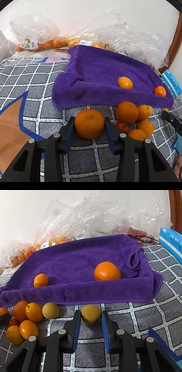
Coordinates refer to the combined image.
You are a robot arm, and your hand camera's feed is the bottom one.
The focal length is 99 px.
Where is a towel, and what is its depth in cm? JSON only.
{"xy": [81, 269], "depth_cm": 22.0}
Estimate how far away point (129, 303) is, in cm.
14.0
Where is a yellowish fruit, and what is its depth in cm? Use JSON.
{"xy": [91, 314], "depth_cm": 11.0}
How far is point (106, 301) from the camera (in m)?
0.146
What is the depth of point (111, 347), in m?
0.064
